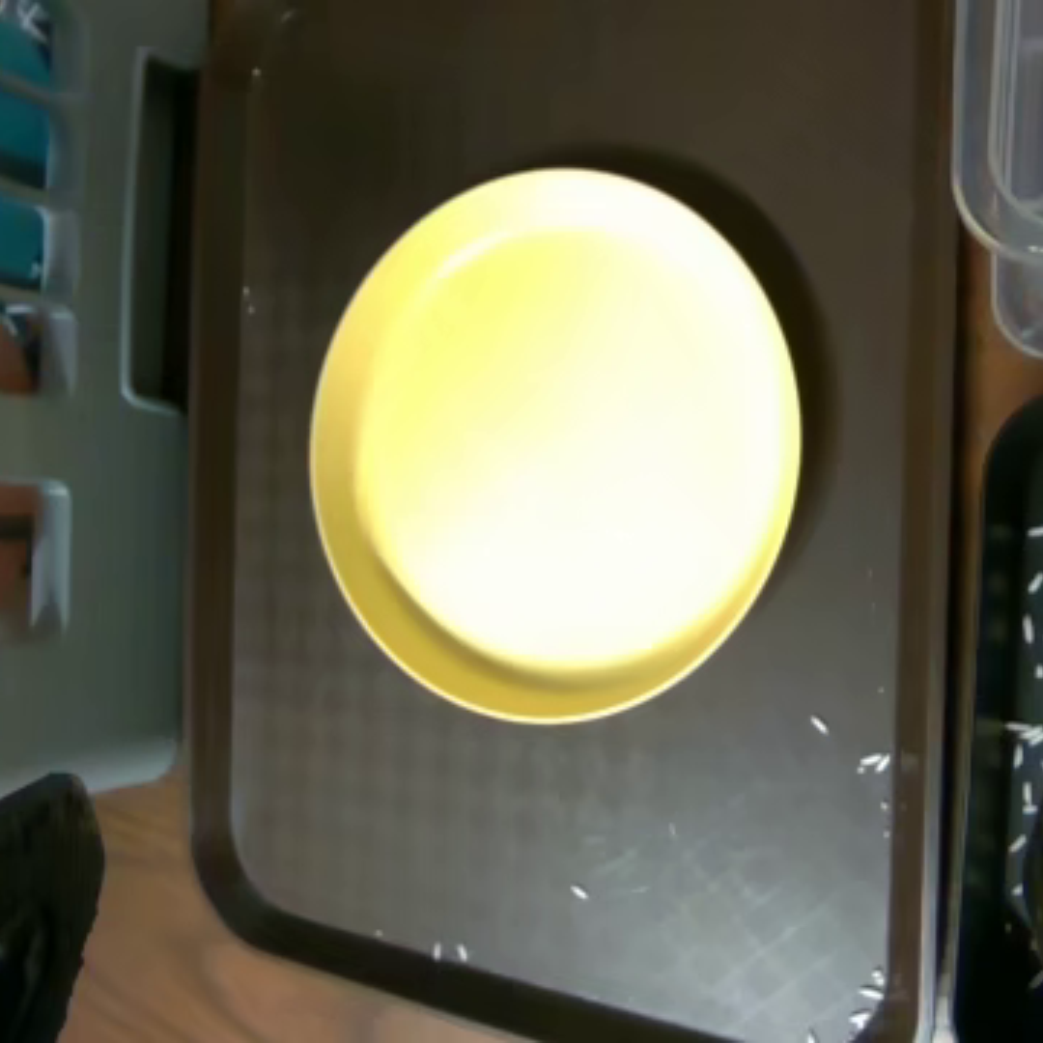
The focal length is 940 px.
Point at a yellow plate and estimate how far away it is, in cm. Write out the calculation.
Pixel: (554, 444)
Edge pixels: (554, 172), (554, 722)
Span in pixels = 722 - 172 = 550 px
Real span ≈ 19.2 cm
Depth = focal length × real span / span in pixels = 940 × 19.2 / 550 = 32.8 cm
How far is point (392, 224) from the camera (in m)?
0.369
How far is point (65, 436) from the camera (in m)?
0.374
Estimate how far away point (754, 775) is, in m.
0.303
